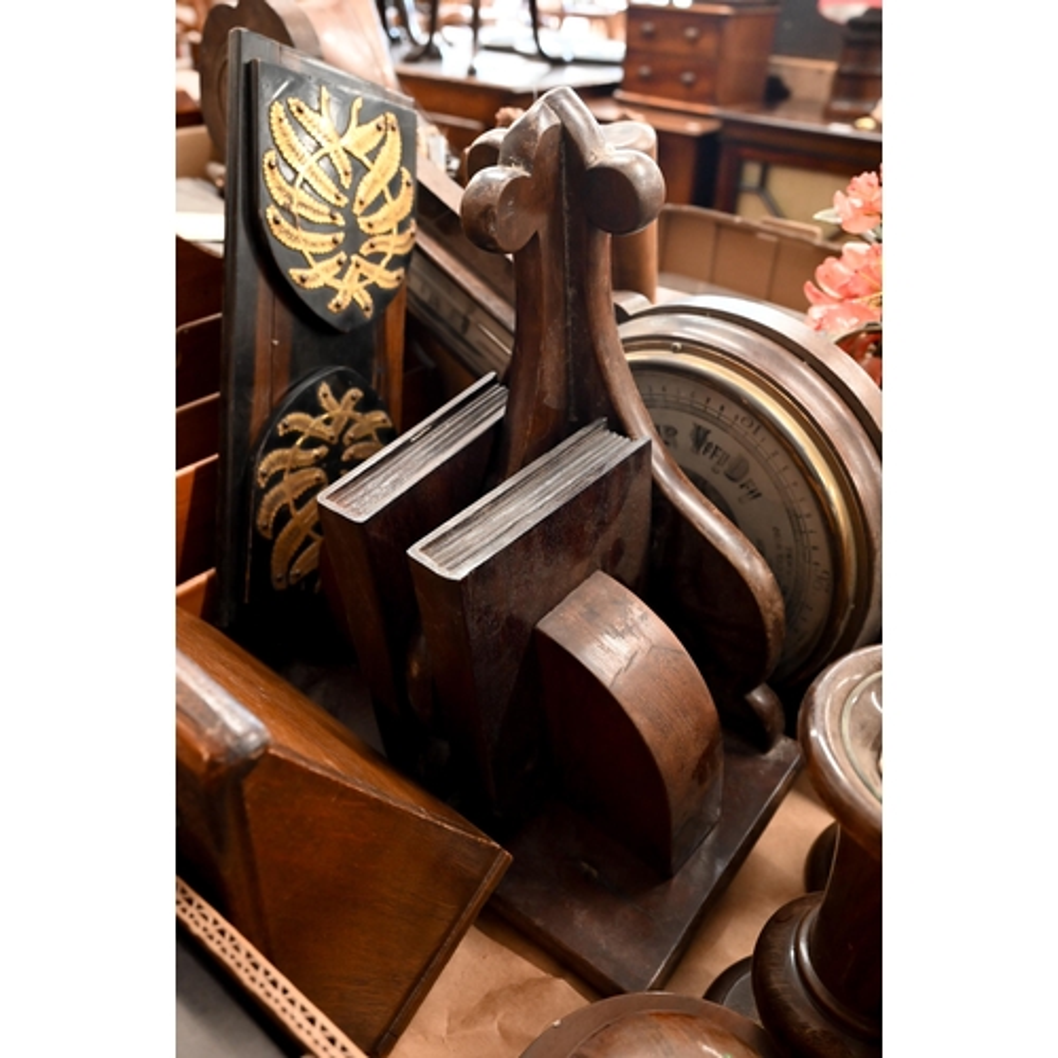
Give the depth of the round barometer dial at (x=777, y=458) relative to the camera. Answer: 72.0 centimeters or so.
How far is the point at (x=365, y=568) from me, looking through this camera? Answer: 64.7 centimeters.
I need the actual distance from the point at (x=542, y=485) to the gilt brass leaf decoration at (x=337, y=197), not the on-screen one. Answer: The distance is about 18.9 centimeters.
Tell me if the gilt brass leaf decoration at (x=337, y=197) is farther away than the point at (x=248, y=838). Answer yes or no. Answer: yes
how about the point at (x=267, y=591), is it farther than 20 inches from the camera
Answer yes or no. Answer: yes
